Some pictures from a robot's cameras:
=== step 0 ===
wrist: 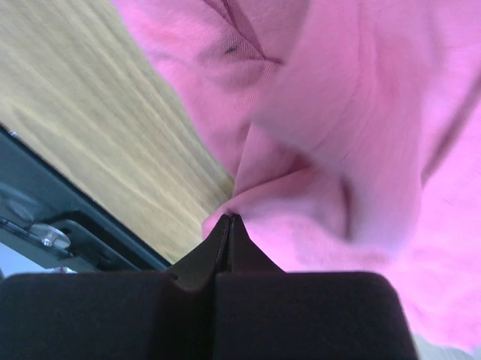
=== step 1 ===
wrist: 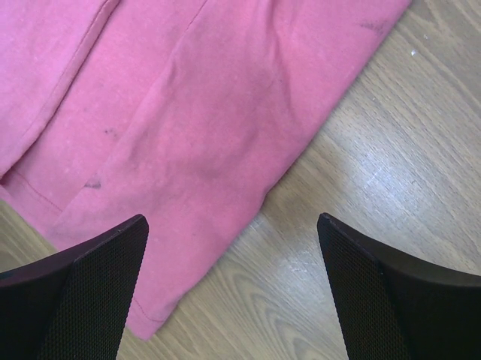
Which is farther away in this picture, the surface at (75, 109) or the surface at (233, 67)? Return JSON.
{"estimate": "surface at (75, 109)"}

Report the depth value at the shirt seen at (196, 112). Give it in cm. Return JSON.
{"estimate_cm": 20.5}

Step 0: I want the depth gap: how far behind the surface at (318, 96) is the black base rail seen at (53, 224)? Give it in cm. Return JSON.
{"estimate_cm": 10.3}

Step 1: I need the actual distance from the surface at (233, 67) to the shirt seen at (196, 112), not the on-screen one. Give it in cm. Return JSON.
{"estimate_cm": 3.9}

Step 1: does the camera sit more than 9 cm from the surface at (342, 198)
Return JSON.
{"estimate": true}

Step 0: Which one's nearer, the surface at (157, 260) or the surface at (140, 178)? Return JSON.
{"estimate": "surface at (140, 178)"}

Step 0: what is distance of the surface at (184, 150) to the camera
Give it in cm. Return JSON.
{"estimate_cm": 14.6}

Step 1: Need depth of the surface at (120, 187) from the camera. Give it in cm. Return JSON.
{"estimate_cm": 22.7}

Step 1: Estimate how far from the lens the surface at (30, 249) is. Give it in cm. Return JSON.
{"estimate_cm": 26.3}

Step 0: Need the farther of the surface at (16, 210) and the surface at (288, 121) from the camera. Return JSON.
{"estimate": "surface at (16, 210)"}

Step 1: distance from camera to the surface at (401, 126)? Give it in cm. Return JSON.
{"estimate_cm": 18.7}

